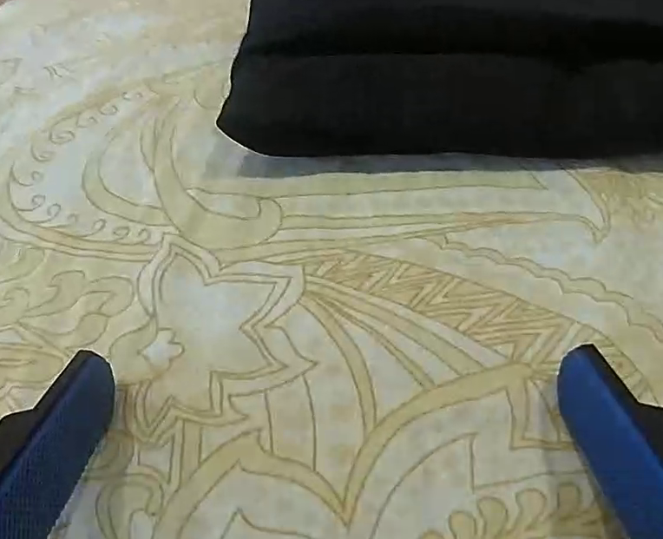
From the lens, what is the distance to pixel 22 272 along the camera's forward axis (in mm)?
149

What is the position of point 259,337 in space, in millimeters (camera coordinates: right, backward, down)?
(-18, -135, 17)

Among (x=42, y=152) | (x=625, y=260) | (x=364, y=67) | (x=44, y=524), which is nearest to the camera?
(x=44, y=524)

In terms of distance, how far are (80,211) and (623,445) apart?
6.62 inches

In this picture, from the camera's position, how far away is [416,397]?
0.402 ft

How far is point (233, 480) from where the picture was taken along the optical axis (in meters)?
0.11

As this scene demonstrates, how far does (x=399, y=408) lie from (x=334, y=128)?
89mm

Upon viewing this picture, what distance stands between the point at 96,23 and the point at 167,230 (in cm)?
19.0

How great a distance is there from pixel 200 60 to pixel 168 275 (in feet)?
0.41

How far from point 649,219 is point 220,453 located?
148mm

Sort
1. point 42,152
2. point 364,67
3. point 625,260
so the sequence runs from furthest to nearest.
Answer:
point 42,152
point 364,67
point 625,260

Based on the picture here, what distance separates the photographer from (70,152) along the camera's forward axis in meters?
0.19

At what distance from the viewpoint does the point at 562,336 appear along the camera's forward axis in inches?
5.12

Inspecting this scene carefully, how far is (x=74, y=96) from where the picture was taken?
21.5 cm

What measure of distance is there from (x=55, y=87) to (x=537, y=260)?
224 mm

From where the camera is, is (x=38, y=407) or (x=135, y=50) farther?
(x=135, y=50)

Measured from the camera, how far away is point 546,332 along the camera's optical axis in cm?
13.1

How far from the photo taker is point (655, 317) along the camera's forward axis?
13.1 centimetres

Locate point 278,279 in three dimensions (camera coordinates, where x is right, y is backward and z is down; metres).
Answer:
(-0.014, -0.147, 0.003)

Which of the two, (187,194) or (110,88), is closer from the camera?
(187,194)

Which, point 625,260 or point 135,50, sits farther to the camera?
point 135,50

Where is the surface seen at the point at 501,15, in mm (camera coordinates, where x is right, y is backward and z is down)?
(60, -167, -88)

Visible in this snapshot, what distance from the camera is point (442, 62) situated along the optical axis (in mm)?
165
